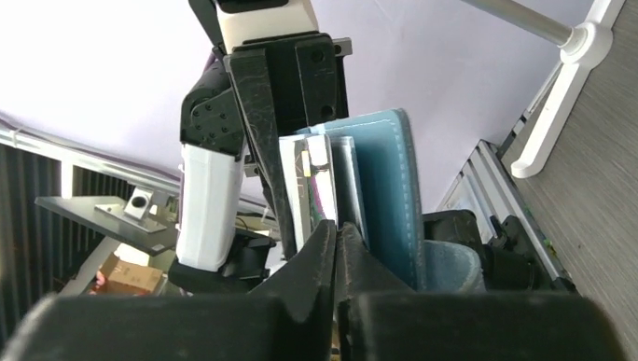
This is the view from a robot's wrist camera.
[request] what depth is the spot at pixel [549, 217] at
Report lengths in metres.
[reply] 0.482 metres.
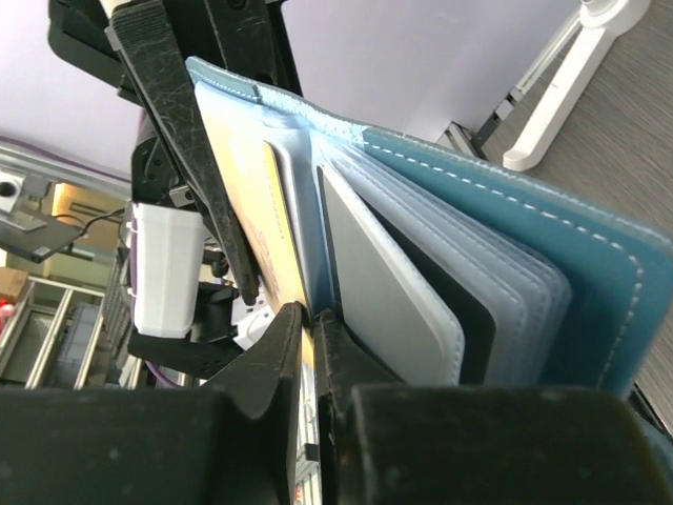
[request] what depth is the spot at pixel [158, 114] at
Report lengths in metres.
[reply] 0.174 metres.
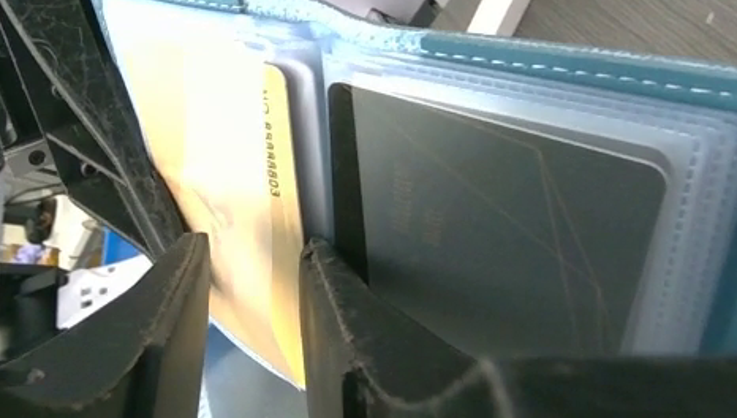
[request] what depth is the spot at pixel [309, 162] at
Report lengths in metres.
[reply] 0.129 metres.
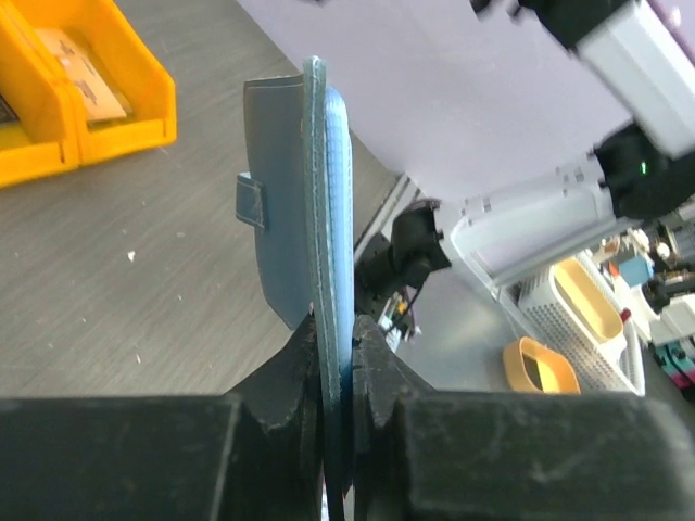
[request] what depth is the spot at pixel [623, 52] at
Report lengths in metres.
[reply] 0.369 metres.
